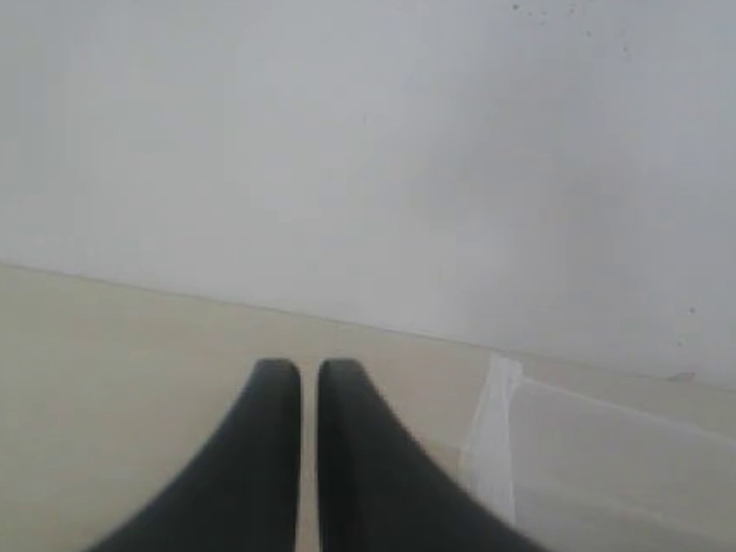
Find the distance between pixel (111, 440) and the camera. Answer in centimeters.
That's 50.6 cm.

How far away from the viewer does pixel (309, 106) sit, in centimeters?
Roughly 60.7 cm.

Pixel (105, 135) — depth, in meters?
It's 0.622 m away.

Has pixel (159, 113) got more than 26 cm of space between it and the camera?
Yes.

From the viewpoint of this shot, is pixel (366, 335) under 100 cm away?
Yes.

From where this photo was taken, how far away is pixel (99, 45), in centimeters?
Depth: 58.8 cm.

